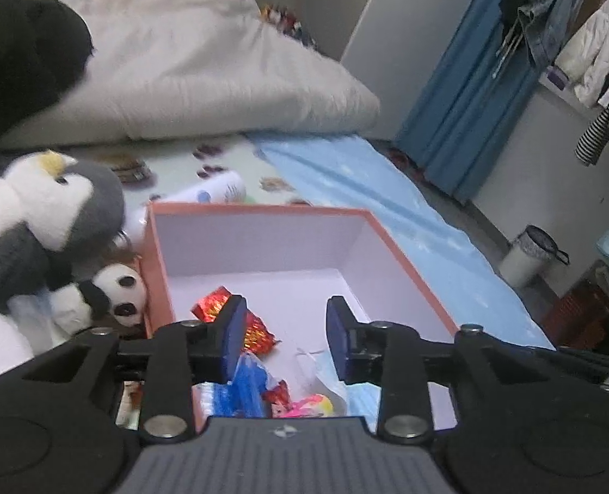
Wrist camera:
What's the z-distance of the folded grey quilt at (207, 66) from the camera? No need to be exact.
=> 810mm.
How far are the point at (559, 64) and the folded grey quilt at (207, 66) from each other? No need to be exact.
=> 1388mm.
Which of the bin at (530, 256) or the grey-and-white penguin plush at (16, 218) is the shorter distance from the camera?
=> The grey-and-white penguin plush.
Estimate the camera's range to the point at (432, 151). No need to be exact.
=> 2376mm.
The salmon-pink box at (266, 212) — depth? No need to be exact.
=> 499mm.
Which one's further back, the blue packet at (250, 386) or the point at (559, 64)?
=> The point at (559, 64).
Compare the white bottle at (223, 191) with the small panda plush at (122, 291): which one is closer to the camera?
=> The small panda plush.
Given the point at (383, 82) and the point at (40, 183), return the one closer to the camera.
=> The point at (40, 183).
